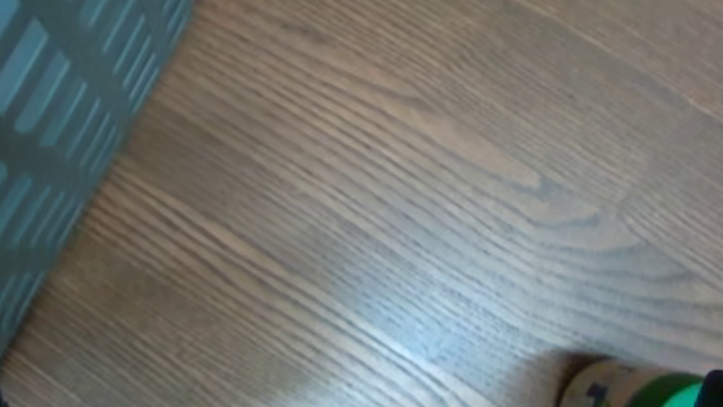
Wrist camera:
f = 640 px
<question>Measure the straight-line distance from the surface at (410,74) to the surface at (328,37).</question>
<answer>about 5.1 cm</answer>
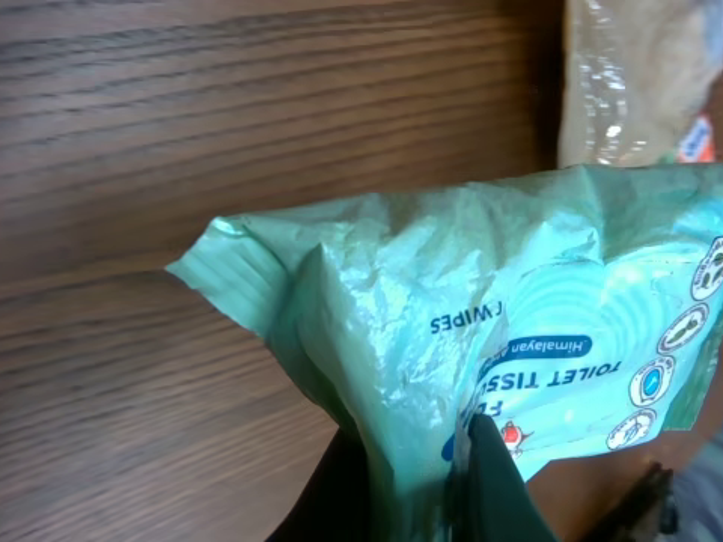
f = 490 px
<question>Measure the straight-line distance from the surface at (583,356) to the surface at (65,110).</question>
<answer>about 16.1 cm</answer>
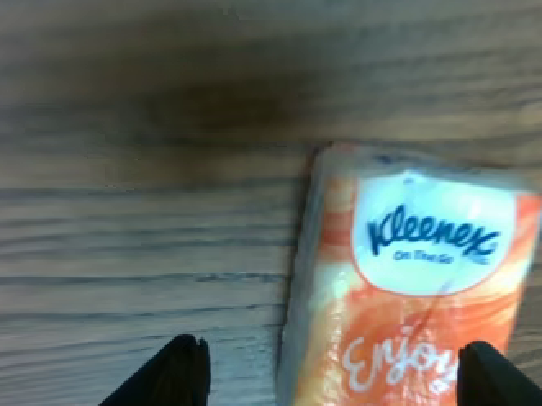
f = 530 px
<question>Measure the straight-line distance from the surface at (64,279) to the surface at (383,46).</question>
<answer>about 9.5 cm</answer>
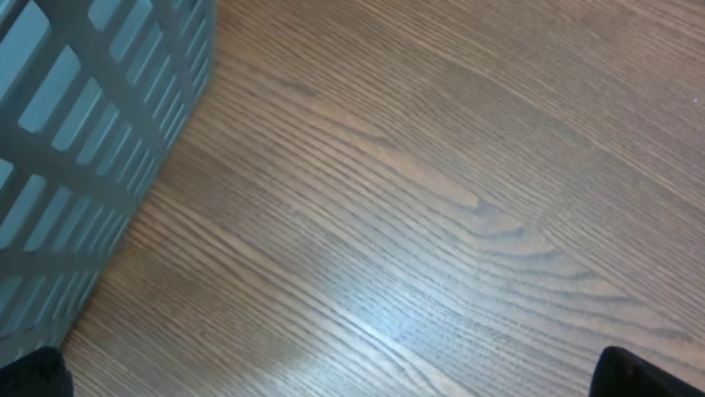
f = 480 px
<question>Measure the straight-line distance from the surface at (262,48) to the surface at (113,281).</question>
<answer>about 20.1 cm</answer>
